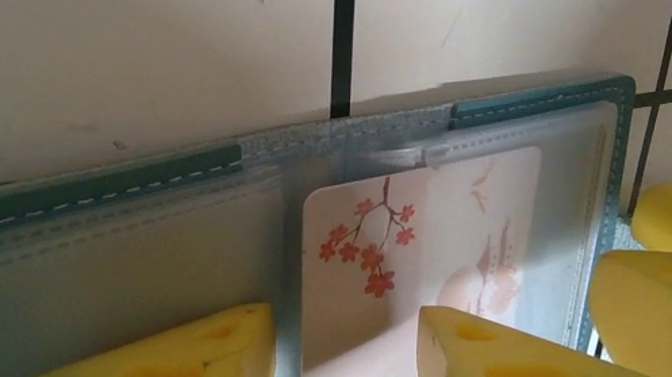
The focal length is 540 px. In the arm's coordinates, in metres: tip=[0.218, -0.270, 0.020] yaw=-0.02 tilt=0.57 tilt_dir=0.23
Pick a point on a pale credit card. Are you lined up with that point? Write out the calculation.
Pale credit card: pixel (429, 246)
Going straight down, the gripper lands at: (324, 307)
Gap right in the image: about 0.025 m
Gap up in the image: about 0.005 m
Image right, in the arm's axes = (cos(yaw), sin(yaw)) = (cos(-0.02), sin(-0.02)) = (1.000, -0.020)
Image up, in the arm's axes = (-sin(yaw), cos(yaw)) = (0.020, 1.000)
Move = gap right * image right + gap up * image up = 0.025 * (1.000, -0.020) + 0.005 * (0.020, 1.000) = (0.025, 0.005) m
Goal = tip + move = (0.218, -0.270) + (0.025, 0.005) = (0.243, -0.265) m
Distance to move = sqrt(0.025^2 + 0.005^2) = 0.025 m
Lined up (within 0.02 m)? 0.025 >= 0.02, so no
